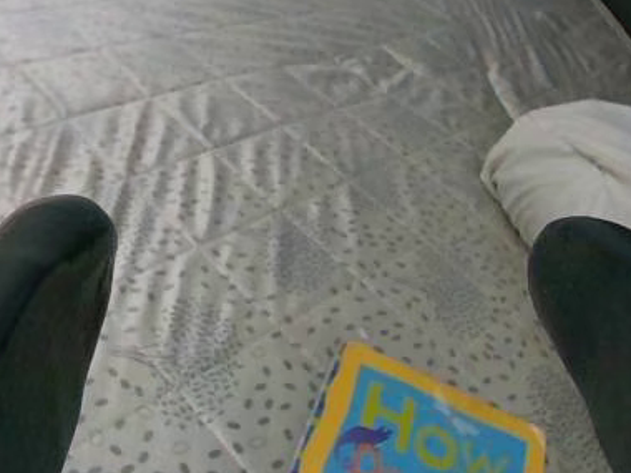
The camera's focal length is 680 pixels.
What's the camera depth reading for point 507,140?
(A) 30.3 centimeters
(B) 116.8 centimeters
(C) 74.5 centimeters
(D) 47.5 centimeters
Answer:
C
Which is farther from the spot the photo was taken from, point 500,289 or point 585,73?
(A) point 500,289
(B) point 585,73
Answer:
B
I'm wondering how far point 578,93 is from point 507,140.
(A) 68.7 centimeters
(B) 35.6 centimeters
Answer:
B
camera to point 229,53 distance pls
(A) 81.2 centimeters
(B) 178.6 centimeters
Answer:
A
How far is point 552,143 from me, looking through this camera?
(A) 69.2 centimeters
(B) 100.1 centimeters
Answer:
A
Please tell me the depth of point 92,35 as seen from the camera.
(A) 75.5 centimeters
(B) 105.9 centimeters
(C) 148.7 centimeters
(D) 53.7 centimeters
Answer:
A
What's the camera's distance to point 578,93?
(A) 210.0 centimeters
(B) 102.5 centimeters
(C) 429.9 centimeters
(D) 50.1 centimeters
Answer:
B
